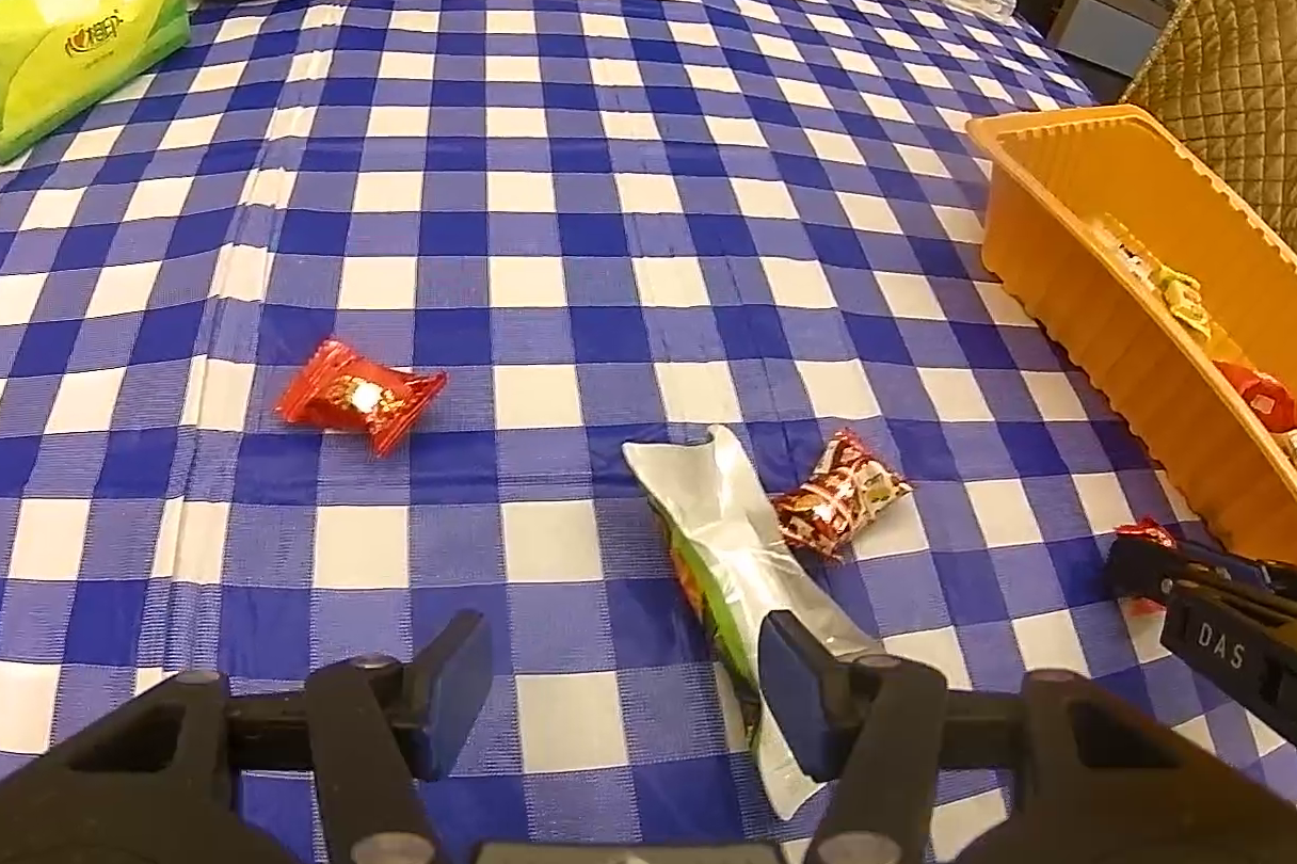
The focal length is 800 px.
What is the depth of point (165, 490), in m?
0.221
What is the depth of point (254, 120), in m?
0.337
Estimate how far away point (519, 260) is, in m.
0.304
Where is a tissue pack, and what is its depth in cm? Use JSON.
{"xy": [57, 31], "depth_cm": 28.0}
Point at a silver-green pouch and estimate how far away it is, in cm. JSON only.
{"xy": [745, 554], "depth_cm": 22.0}
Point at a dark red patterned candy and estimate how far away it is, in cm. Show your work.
Location: (841, 495)
Edges: (810, 476), (863, 528)
Size in pixels = sqrt((863 - 810)^2 + (528 - 476)^2) = 74 px
Actual size: about 2.4 cm
Distance = focal length * actual size / size in pixels = 800 * 2.4 / 74 = 25.9 cm
